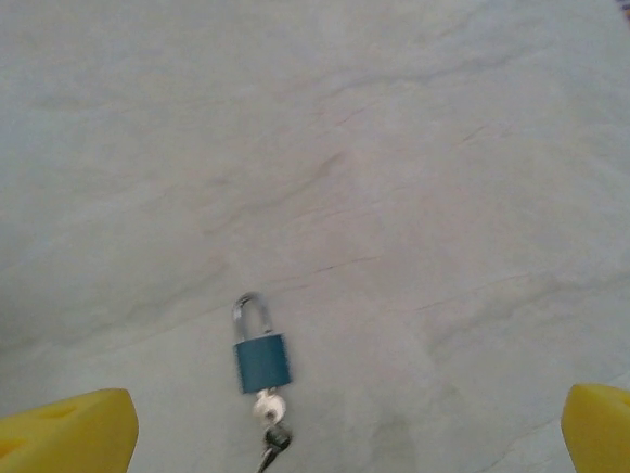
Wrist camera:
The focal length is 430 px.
### left or right of the gripper, the key at <278, 437>?
left

### From the jaws, how far left or right is the padlock? Use centimeters. Positive means right.
-4.1

### How far forward along the gripper's axis does the padlock sit relative to the gripper's fingertips? Use centimeters.
9.5

### How far forward of the tool tip is the key at <278, 437>, along the tool axis? Use centimeters.
7.4

